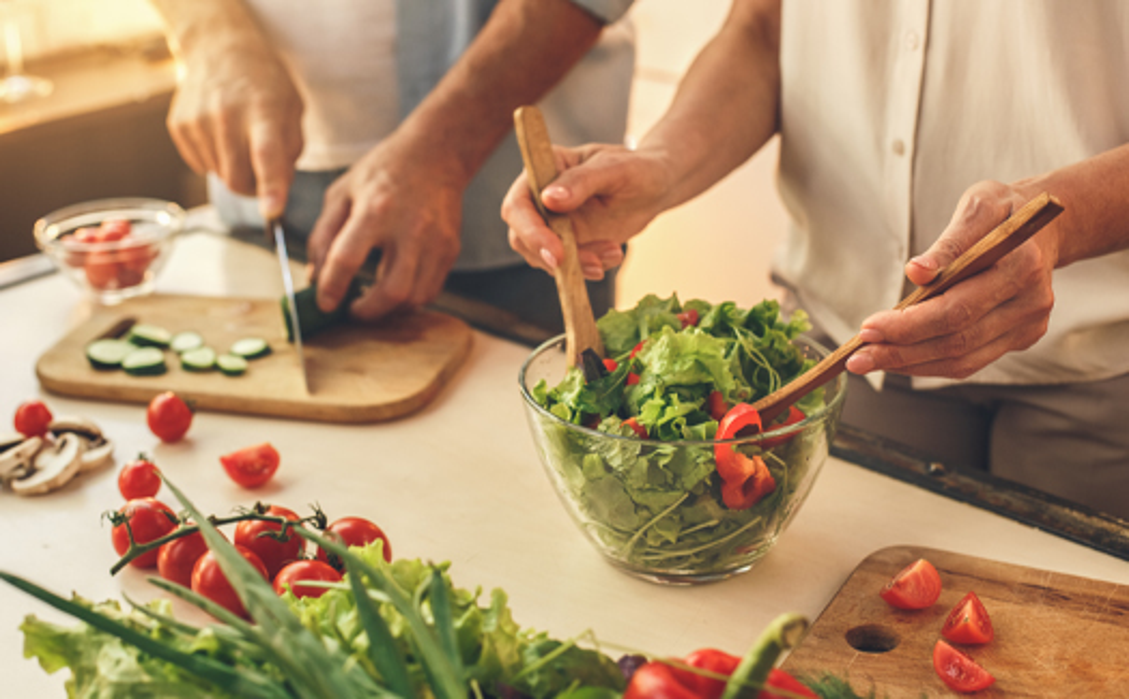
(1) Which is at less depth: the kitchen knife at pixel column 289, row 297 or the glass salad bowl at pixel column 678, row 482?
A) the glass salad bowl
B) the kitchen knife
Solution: A
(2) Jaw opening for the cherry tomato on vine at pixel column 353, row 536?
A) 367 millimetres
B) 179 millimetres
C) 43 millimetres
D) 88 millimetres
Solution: C
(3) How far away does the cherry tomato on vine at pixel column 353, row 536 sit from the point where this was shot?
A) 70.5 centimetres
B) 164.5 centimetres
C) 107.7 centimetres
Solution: C
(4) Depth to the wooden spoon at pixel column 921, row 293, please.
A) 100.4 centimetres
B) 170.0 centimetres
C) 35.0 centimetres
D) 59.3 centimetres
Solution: A
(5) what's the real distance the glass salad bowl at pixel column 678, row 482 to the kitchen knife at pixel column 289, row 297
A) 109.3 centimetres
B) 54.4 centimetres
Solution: B
